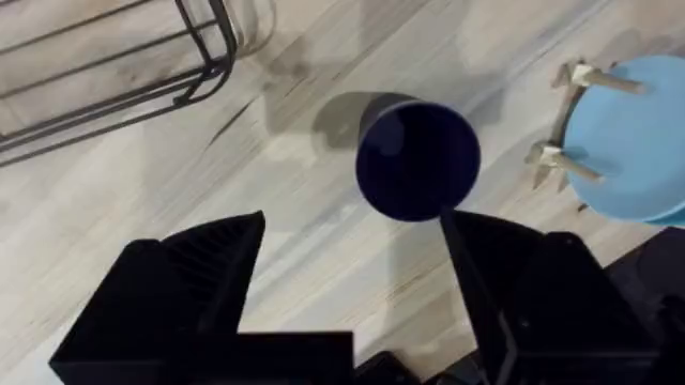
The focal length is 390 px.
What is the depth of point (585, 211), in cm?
37.1
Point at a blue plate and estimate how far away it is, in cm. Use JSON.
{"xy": [624, 139], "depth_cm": 28.2}
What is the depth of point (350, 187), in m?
0.35
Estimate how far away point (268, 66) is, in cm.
30.8
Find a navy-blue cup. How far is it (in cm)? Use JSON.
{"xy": [420, 149], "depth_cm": 31.3}
